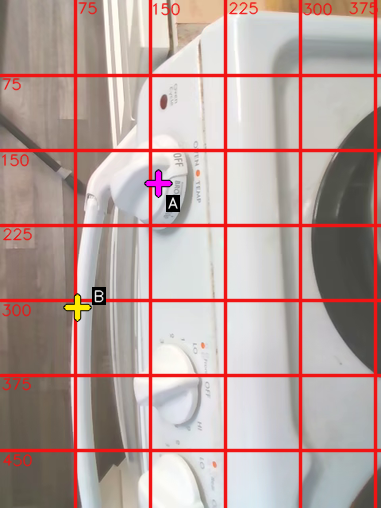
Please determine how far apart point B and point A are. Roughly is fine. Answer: 15 centimeters
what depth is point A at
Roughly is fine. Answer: 29 centimeters
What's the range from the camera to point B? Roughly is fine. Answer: 39 centimeters
